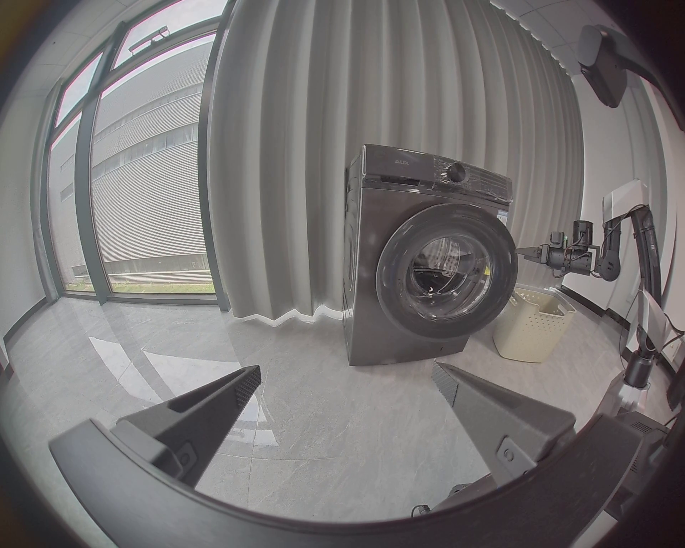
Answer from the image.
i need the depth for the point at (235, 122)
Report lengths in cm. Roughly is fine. 64
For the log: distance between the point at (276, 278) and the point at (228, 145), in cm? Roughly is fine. 71
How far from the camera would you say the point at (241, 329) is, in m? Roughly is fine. 0.96
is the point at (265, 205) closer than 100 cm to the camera Yes
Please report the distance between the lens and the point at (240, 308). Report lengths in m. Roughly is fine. 1.00
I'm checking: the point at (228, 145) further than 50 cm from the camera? Yes
